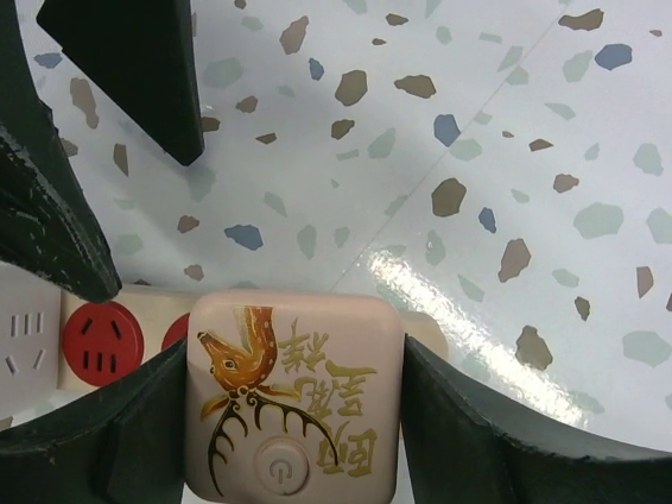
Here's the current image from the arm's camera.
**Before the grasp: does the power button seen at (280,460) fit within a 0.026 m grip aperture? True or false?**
True

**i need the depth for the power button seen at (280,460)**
11.6 cm

